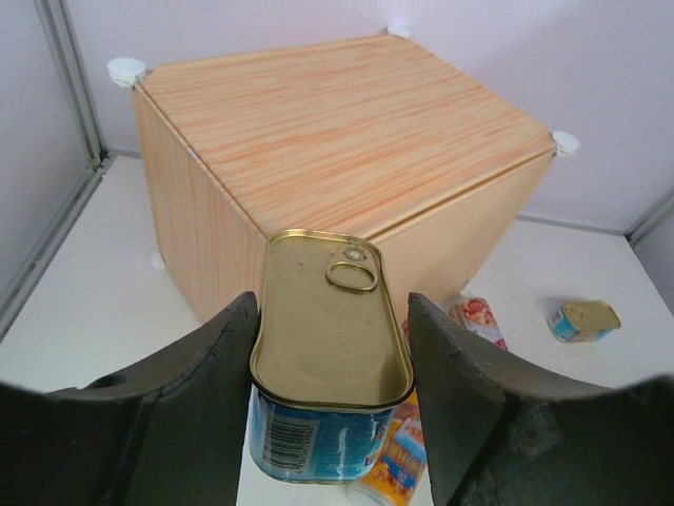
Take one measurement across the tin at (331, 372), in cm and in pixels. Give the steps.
True span ≈ 10.0 cm
Edge pixels: (331, 233), (331, 482)
Span in pixels = 482 − 233 = 249 px
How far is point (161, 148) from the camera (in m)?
0.416
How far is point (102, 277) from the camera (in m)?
0.604
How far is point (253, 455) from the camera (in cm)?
13.6
